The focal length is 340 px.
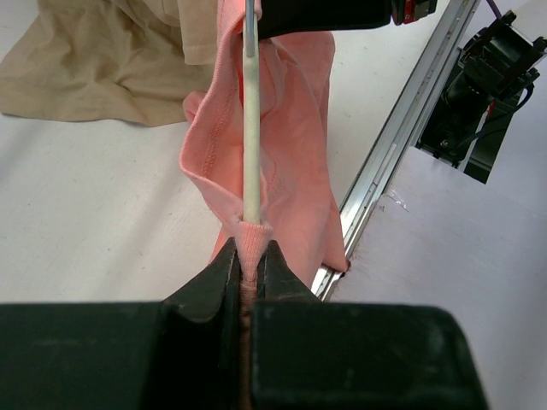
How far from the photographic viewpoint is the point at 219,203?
15.4 centimetres

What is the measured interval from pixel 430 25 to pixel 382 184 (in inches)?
12.33

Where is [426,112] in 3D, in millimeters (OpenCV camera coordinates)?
(249, -150, 522)

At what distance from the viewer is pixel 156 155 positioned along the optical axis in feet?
1.629

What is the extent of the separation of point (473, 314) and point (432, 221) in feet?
0.431

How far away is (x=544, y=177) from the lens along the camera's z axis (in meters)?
0.494

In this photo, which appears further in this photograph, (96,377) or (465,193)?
(465,193)

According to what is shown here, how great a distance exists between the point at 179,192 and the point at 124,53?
24.9 cm

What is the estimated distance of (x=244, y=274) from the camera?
0.381ft

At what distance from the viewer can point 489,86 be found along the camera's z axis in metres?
0.416

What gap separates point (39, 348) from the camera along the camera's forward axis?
0.032 m

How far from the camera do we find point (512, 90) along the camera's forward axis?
0.407 m

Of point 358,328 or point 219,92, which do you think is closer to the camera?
point 358,328

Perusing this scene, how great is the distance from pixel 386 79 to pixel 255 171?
49.0cm

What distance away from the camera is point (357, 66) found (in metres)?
0.545

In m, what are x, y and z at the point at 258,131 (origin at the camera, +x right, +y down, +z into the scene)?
(-0.004, -0.032, 0.140)

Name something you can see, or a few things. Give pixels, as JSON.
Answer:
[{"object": "hanger", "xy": [250, 128]}]
